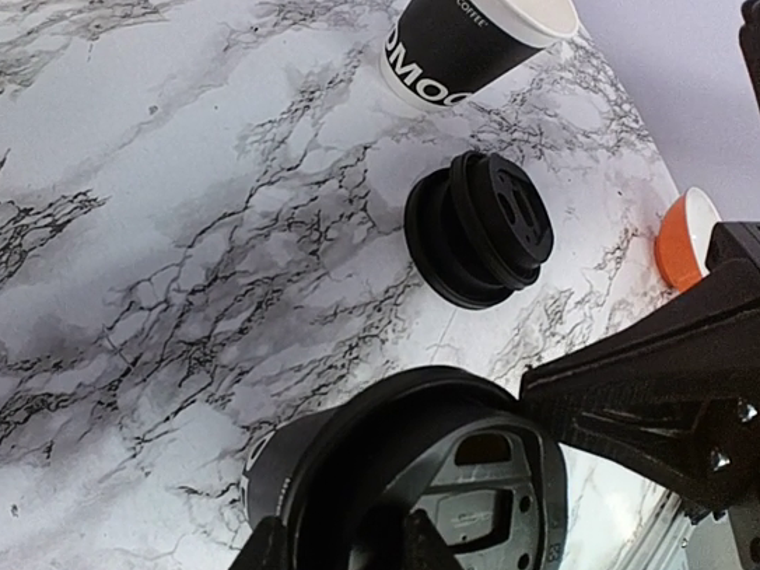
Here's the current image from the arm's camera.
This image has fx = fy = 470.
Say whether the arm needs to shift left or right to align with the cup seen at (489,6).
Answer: right
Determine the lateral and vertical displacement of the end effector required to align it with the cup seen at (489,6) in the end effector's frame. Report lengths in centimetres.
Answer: right 7.2 cm and up 13.2 cm
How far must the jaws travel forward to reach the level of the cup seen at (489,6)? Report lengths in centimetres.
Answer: ~17.6 cm
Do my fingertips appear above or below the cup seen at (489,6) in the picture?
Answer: below
